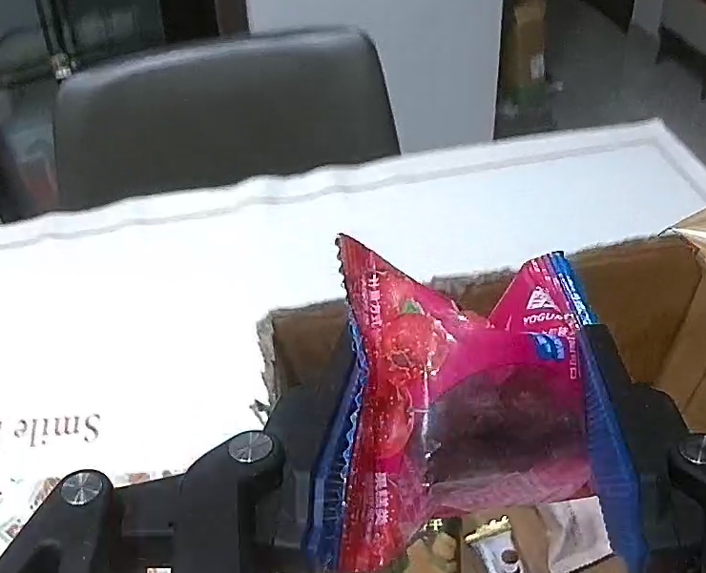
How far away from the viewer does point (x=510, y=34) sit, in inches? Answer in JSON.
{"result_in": 51.7}
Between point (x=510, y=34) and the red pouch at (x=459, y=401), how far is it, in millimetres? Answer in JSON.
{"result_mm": 1418}
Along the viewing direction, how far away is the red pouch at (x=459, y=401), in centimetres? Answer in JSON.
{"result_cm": 10.0}
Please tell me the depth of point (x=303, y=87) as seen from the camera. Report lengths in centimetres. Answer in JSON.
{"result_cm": 57.3}
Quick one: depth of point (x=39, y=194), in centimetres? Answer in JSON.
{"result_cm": 156.5}
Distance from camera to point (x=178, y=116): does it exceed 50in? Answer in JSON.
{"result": false}
